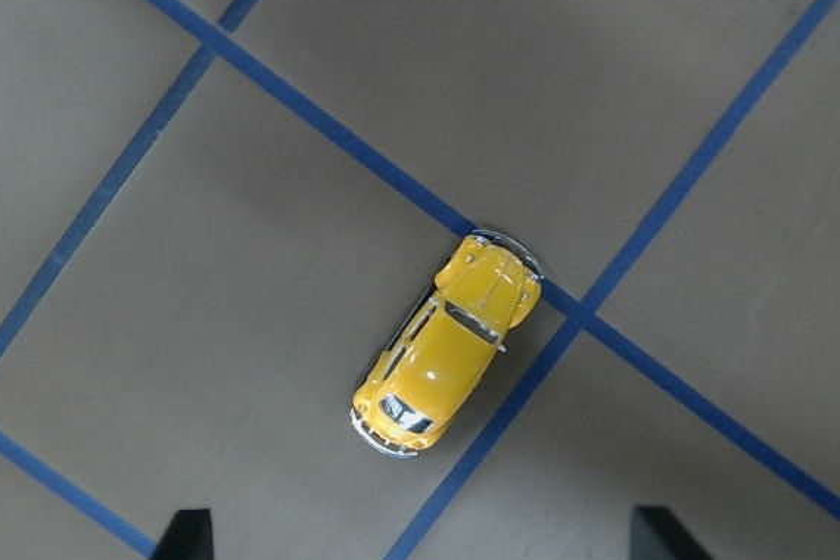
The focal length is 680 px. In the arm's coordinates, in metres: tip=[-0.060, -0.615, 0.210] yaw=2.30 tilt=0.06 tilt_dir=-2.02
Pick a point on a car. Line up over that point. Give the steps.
Car: pixel (484, 292)
Where the gripper would land: (406, 380)
Gap right in the picture ≈ 0.038 m
Gap up in the picture ≈ 0.041 m
Picture right, in the arm's axes = (cos(yaw), sin(yaw)) = (cos(2.30), sin(2.30)) = (-0.666, 0.746)
Picture up, in the arm's axes = (-sin(yaw), cos(yaw)) = (-0.746, -0.666)
Move = gap right * picture right + gap up * picture up = 0.038 * (-0.666, 0.746) + 0.041 * (-0.746, -0.666) = (-0.056, 0.001) m
Goal = tip + move = (-0.060, -0.615) + (-0.056, 0.001) = (-0.116, -0.614) m
Distance to move = sqrt((-0.056)^2 + 0.001^2) = 0.056 m
Lined up to begin with (within 0.02 m)? 0.056 >= 0.02, so no
